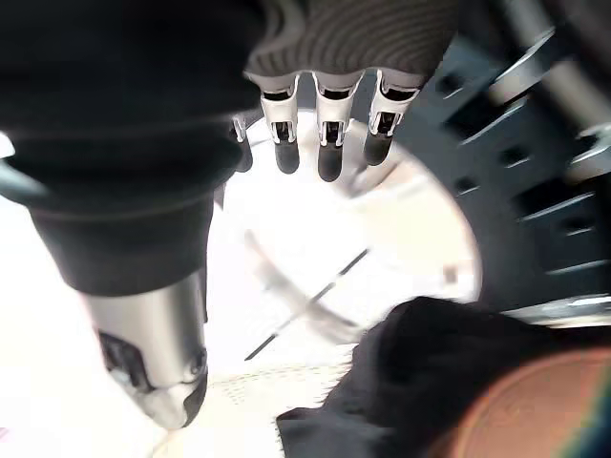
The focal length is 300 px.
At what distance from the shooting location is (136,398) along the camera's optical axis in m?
0.082

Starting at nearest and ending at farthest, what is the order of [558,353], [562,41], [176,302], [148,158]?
[148,158] → [176,302] → [562,41] → [558,353]

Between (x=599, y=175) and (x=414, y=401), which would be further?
(x=414, y=401)

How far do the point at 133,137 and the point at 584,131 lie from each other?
0.500ft

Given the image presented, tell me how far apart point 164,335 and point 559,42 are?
0.523ft

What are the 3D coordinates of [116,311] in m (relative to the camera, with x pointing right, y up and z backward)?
(-0.038, -0.015, -0.067)

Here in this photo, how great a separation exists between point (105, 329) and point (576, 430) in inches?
7.80

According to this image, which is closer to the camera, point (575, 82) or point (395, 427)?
point (575, 82)

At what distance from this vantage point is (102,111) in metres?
0.044

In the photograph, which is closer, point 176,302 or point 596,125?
point 176,302

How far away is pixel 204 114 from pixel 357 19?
0.125 ft

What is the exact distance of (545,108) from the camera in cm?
11.6

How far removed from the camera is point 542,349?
6.01 inches

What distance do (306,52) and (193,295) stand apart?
6.3cm

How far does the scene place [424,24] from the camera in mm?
67

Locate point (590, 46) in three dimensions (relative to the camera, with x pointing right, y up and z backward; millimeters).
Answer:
(104, 68, -102)

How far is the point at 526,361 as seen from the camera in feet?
0.503

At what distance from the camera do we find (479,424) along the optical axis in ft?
0.496

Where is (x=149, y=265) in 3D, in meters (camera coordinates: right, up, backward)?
(-0.029, -0.005, -0.062)

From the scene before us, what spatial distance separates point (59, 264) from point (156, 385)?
0.040 metres

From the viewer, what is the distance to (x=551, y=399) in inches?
5.64

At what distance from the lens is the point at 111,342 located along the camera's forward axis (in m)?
0.072

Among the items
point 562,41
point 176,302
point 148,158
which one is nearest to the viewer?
point 148,158
